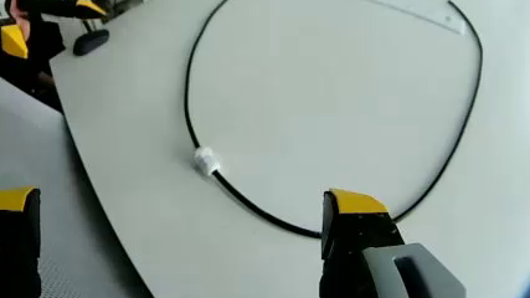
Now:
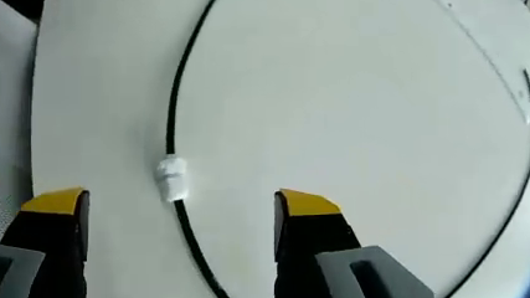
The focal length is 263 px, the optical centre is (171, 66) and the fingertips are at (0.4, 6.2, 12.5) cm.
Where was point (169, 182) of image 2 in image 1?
[205, 162]
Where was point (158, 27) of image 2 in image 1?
[156, 87]
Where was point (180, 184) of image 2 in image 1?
[211, 161]
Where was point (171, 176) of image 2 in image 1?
[204, 159]
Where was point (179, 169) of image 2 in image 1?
[207, 153]
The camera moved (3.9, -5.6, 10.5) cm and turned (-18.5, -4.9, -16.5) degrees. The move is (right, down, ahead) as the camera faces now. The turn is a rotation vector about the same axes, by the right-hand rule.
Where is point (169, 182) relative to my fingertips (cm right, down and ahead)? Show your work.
Same point in image 1: (205, 162)
Lens distortion: small
Corrected for the turn = (205, 162) rotated by (18.5, 4.9, 16.5) degrees = (210, 83)
Disparity in y = 83 - 182 = -99 px
Pixels from centre = 83 - 66 = 17 px
Depth = (focal length * move down - pixels from centre * move ahead) / disparity = (263 * (-5.6) - 17 * 10.5) / (-99) = (-1472.8 - 178.5) / (-99) = -1651.3 / (-99) = 16.7 cm
Right of the camera ≈ -0.1 cm
Down from the camera ≈ 7.9 cm
From the fingertips = (right, down, depth) - fingertips = (-0.1, 7.9, 16.7) - (0.4, 6.2, 12.5) = (-0.5, 1.7, 4.2) cm
Would closing now pinch that exact spot? no
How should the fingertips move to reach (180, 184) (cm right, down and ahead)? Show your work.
Same point in image 1: (211, 161)
Lens distortion: small
Corrected for the turn = (211, 161) rotated by (18.5, 4.9, 16.5) degrees = (215, 84)
Disparity in y = 84 - 184 = -100 px
Pixels from centre = 84 - 66 = 18 px
Depth = (focal length * move down - pixels from centre * move ahead) / disparity = (263 * (-5.6) - 18 * 10.5) / (-100) = (-1472.8 - 189) / (-100) = -1661.8 / (-100) = 16.6 cm
Right of the camera ≈ 0.6 cm
Down from the camera ≈ 8.0 cm
From the fingertips = (right, down, depth) - fingertips = (0.6, 8.0, 16.6) - (0.4, 6.2, 12.5) = (0.2, 1.8, 4.1) cm
Would closing now pinch that exact spot? no
